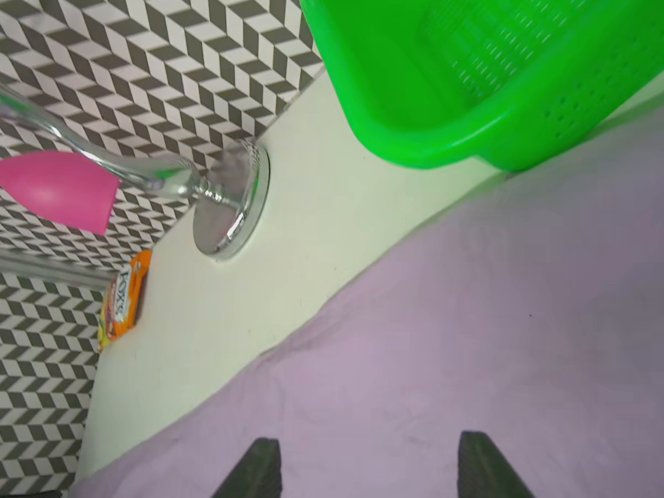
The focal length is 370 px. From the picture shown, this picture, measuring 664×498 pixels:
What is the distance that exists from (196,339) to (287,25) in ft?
1.069

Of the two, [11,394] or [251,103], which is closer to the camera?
[251,103]

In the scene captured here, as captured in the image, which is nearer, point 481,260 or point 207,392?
point 481,260

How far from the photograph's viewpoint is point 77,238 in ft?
2.035

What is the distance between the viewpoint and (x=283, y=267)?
0.345 meters

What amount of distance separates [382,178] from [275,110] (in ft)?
0.699

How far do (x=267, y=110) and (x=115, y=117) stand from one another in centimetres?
17.3

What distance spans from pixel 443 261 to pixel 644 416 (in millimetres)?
108

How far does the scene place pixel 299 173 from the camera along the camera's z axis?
36.1 cm

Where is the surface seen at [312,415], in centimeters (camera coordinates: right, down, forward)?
(-1.4, 11.0, 26.6)

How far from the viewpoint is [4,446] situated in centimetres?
66.8

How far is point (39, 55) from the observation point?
13.66 inches

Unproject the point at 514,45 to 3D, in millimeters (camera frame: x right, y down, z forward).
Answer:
(117, -121, 230)

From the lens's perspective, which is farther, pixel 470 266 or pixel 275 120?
pixel 275 120

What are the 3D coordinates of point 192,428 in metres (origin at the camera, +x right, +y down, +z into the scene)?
(-0.137, 0.164, 0.368)

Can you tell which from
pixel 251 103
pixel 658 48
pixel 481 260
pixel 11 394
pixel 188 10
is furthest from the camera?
pixel 11 394

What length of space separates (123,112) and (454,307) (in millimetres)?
406

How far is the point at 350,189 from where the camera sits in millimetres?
305

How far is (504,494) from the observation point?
0.071 metres

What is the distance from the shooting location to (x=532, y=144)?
0.576 feet

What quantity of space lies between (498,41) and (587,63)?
0.475 feet

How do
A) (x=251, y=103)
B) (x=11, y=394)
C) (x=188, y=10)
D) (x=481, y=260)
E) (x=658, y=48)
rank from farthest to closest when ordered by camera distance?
(x=11, y=394) > (x=251, y=103) > (x=188, y=10) > (x=481, y=260) > (x=658, y=48)

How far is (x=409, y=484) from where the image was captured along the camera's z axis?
206 mm
